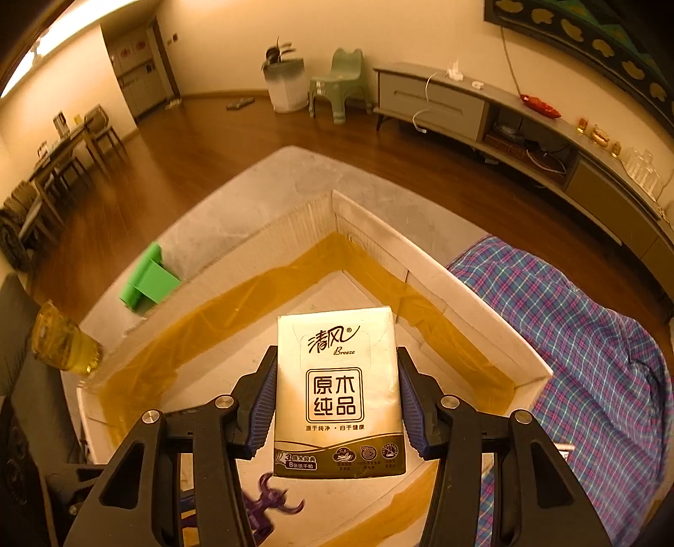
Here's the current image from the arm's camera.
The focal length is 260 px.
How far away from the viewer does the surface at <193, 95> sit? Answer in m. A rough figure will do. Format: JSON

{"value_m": 2.90}

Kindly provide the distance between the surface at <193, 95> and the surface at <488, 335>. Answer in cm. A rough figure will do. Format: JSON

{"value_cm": 484}

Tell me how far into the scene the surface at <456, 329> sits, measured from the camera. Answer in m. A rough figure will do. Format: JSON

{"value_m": 0.18}

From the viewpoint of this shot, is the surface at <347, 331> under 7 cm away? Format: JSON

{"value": false}

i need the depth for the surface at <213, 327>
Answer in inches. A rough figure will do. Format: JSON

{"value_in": 9}

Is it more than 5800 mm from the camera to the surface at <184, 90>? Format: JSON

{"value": false}

